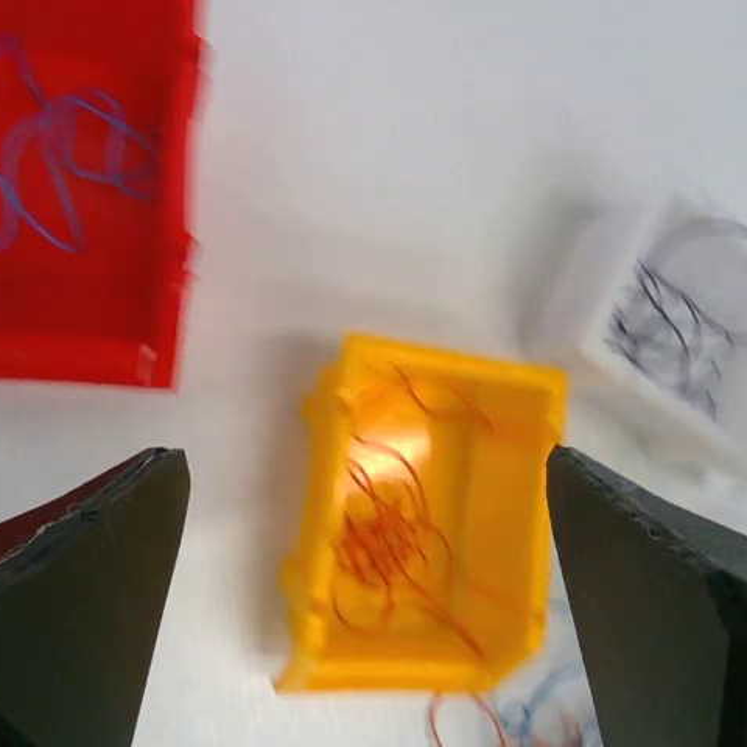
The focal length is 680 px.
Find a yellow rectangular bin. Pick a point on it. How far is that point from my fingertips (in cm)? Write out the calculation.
Where the fingertips would meet: pixel (364, 464), depth ≈ 14.9 cm
Yellow rectangular bin: pixel (414, 571), depth ≈ 38.9 cm
Ahead = object depth - fingertip depth = 38.9 - 14.9 = 24.0 cm
Right of the fingertips ≈ 2.6 cm
Down from the fingertips ≈ 9.2 cm
Distance = sqrt(ahead^2 + right^2 + down^2) = sqrt(24.0^2 + 2.6^2 + 9.2^2) = 25.8 cm
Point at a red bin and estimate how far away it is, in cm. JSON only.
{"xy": [30, 241], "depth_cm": 33.4}
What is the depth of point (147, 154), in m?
0.352
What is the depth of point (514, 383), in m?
0.335
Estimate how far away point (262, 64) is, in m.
0.380
